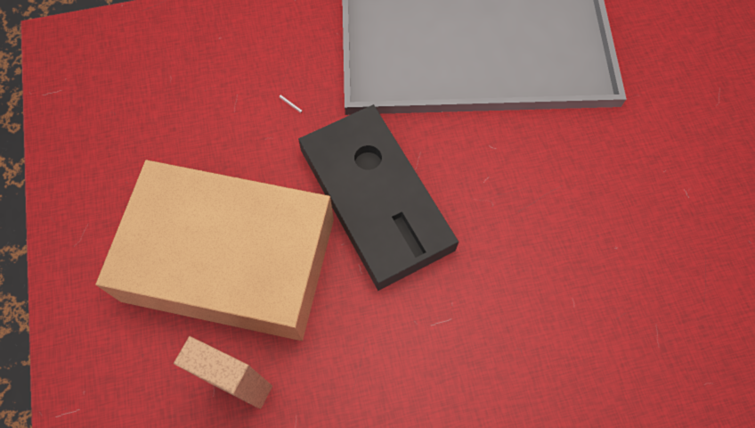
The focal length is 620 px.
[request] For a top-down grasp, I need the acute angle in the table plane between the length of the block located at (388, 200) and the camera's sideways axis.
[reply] 62°
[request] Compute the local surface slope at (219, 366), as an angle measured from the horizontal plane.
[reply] 0°
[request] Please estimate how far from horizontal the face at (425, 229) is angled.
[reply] 0°
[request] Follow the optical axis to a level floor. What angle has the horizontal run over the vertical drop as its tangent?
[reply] 23°
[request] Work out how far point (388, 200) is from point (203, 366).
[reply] 0.238 m
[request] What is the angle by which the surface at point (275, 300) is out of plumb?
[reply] 90°
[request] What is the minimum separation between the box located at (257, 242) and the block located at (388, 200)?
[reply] 0.005 m
